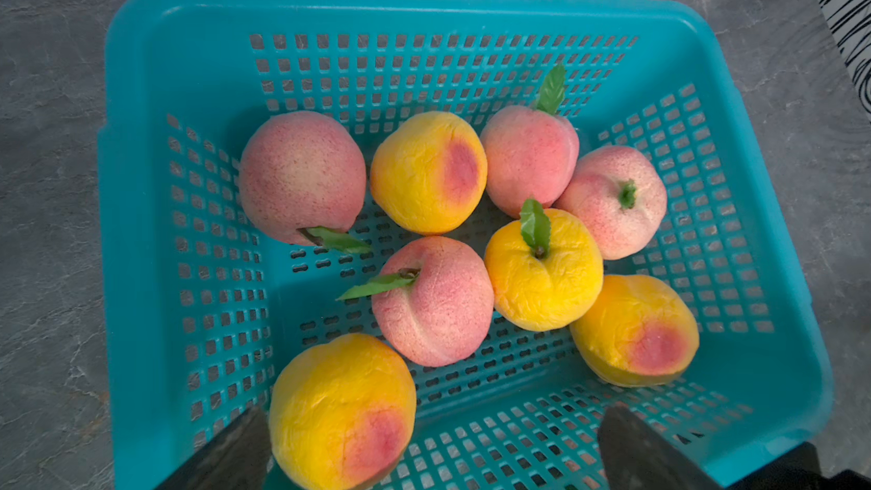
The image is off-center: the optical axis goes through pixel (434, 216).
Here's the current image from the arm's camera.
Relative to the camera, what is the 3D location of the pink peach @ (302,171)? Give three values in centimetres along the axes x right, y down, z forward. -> -6.6, -2.5, 17.8
